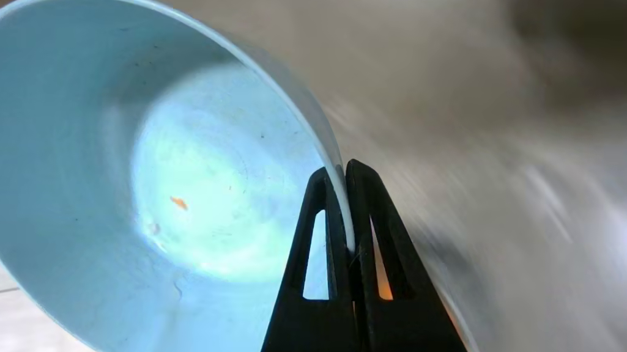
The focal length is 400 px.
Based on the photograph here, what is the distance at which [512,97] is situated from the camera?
0.531 metres

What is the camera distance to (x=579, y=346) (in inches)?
17.13

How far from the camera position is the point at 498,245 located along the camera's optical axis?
0.495m

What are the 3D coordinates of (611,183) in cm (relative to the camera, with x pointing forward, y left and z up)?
(46.1, -35.0, -0.8)

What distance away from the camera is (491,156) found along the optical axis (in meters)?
0.523

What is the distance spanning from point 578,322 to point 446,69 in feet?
1.203

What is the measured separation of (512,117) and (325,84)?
0.286m

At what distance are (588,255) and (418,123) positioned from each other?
0.268 meters

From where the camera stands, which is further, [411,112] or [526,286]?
[411,112]

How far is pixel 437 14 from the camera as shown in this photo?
60.4 cm

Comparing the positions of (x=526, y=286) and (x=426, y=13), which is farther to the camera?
(x=426, y=13)

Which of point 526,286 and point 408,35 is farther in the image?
point 408,35

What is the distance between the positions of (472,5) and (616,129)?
0.848ft

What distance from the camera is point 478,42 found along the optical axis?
568 millimetres

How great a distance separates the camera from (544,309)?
1.503ft

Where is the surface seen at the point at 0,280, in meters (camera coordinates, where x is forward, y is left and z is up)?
(0.873, 0.707, -0.235)

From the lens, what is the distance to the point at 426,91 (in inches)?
22.92

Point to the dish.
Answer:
(102,183)
